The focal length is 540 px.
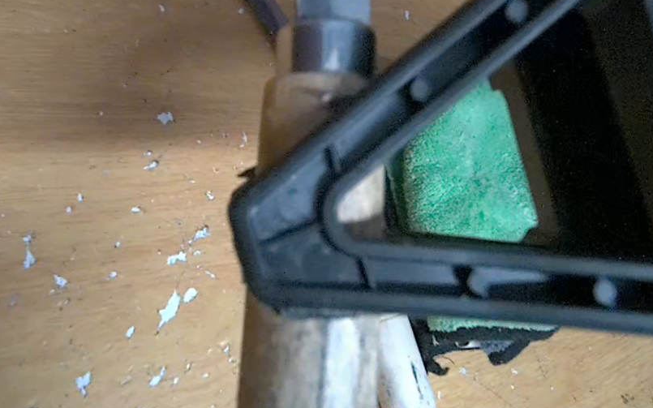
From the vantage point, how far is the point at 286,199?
0.239 feet

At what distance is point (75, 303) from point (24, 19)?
11.5 centimetres

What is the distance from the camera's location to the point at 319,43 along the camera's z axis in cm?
7.9

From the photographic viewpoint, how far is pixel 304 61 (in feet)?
0.259

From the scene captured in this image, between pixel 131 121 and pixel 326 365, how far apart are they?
0.184 m

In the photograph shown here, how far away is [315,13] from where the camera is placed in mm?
79

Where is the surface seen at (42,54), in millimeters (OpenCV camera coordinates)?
(-121, -59, 218)

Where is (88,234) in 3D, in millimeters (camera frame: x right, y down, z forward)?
(-95, 11, 208)

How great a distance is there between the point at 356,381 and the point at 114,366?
148mm

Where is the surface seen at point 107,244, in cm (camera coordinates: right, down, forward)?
(-8.8, 1.5, 21.2)

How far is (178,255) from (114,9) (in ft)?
0.373

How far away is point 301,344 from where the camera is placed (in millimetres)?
80

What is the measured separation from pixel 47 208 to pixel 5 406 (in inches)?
2.64

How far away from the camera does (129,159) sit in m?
0.227

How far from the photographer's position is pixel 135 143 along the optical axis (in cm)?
23.2

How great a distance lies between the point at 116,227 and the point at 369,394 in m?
0.161

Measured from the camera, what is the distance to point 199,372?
0.220 m

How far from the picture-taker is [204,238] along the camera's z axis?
0.780 feet
